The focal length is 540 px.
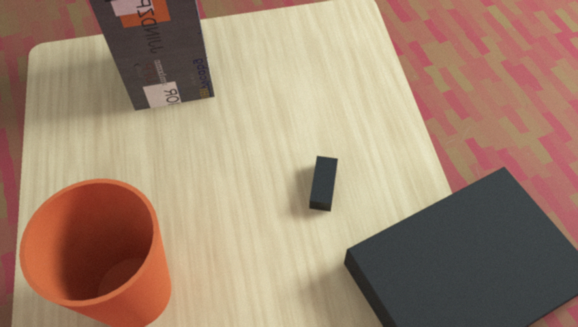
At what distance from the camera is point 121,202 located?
0.34 meters

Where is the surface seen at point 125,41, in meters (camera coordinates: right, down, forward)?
(-0.123, -0.092, 0.408)

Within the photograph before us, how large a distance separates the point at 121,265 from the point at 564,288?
0.31m

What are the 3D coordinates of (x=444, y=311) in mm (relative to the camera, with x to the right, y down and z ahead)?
(102, 97, 357)

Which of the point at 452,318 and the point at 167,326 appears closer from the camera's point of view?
the point at 452,318

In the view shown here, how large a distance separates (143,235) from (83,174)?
0.11 metres

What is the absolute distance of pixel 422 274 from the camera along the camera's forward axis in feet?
1.21

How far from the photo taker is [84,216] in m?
0.35

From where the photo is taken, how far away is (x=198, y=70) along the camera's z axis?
452 millimetres

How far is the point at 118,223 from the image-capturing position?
366 mm

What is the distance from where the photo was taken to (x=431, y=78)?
496 millimetres

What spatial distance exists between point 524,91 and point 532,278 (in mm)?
192

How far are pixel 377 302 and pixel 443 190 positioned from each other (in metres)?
0.12

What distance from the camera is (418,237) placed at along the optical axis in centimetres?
38.4

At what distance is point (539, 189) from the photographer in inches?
17.19

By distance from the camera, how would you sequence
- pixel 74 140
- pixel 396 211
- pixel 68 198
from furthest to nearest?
1. pixel 74 140
2. pixel 396 211
3. pixel 68 198

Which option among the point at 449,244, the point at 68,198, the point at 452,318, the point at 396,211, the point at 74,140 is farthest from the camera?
the point at 74,140

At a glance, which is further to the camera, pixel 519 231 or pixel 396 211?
pixel 396 211

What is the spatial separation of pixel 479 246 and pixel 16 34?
0.46m

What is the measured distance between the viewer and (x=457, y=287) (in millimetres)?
365

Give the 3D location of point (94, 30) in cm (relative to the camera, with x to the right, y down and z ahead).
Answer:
(-19.0, -12.9, 53.0)

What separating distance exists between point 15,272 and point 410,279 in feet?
0.95
